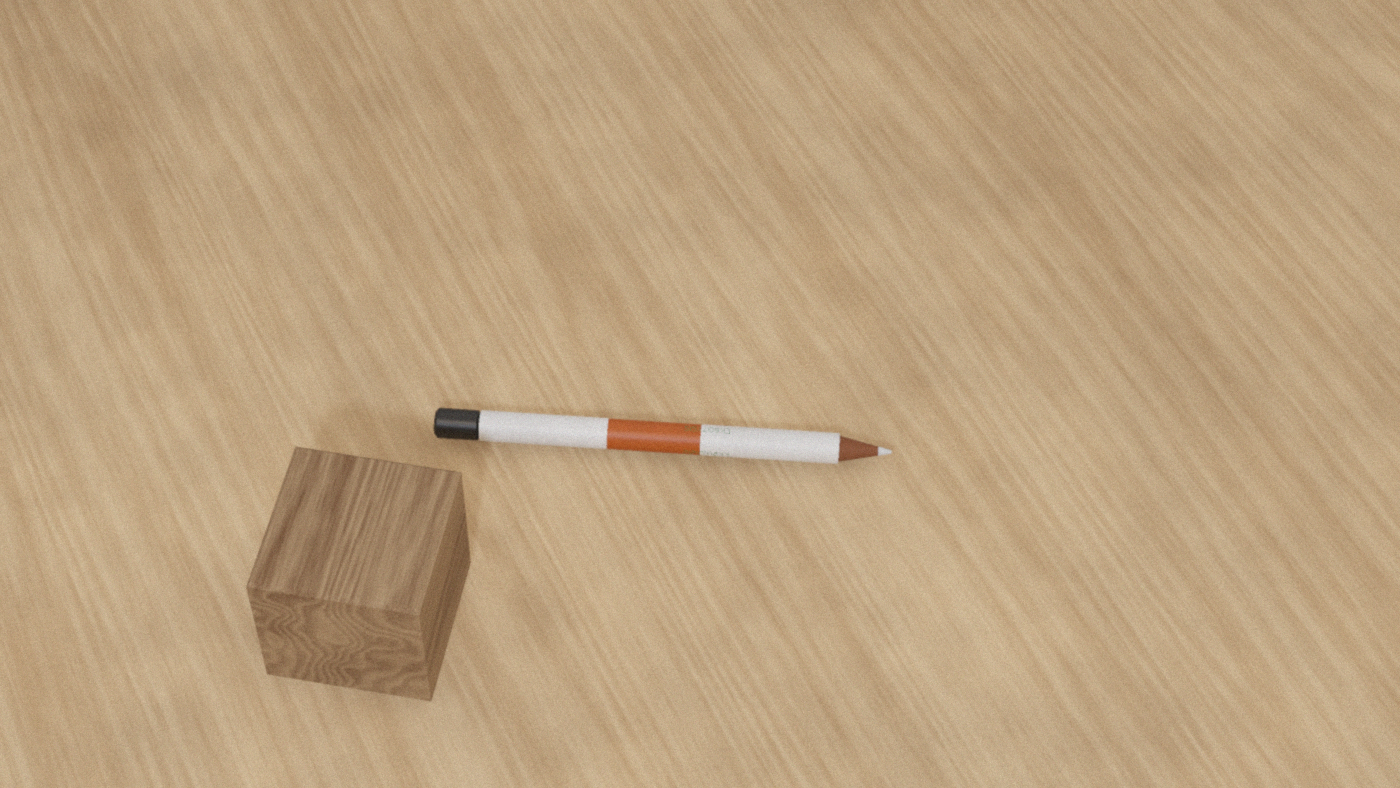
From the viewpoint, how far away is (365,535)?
2.242 ft

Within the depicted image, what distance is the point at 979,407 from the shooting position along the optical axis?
0.78m

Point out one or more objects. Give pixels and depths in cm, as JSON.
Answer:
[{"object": "pen", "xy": [650, 436], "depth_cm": 75.8}]

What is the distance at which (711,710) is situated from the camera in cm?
70.8

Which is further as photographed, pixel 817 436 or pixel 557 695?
pixel 817 436

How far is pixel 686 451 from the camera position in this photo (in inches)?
29.89

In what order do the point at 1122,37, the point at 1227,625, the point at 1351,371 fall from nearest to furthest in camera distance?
the point at 1227,625, the point at 1351,371, the point at 1122,37

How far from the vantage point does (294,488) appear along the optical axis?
2.274 ft

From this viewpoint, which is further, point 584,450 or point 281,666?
point 584,450

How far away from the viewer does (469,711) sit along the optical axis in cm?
70.6

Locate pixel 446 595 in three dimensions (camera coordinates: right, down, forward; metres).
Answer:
(-0.074, 0.059, 0.705)

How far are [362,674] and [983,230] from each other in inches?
10.58

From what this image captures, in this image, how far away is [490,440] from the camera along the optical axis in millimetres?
762

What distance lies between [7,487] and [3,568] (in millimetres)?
30

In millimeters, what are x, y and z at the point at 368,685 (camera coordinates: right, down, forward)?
(-97, 85, 705)

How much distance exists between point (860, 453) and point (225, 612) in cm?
20.1

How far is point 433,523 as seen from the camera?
68.6 cm

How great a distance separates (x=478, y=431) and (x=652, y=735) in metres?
0.12
